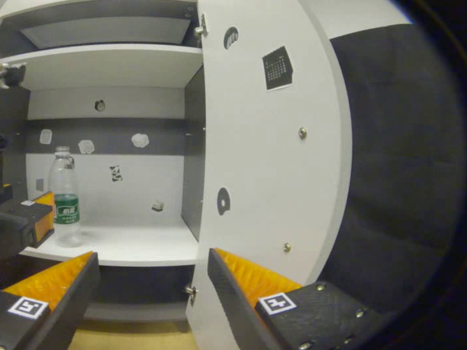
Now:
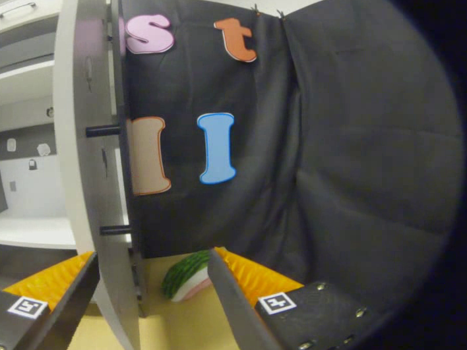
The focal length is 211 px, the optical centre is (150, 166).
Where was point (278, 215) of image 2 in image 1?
hidden
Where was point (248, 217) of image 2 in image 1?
hidden
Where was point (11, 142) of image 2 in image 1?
[46, 133]
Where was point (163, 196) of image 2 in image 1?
hidden
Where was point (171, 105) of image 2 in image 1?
hidden
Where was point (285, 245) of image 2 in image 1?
hidden
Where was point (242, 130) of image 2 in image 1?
hidden
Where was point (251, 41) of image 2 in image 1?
hidden
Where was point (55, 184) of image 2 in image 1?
[93, 187]
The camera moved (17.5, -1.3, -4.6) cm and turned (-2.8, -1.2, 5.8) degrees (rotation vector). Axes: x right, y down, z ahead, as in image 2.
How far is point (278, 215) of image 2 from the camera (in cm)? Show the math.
Match in image 1: hidden, so can't triangulate
Depth ≈ 83.6 cm
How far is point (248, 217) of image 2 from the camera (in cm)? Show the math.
Match in image 1: hidden, so can't triangulate
Depth ≈ 82.5 cm
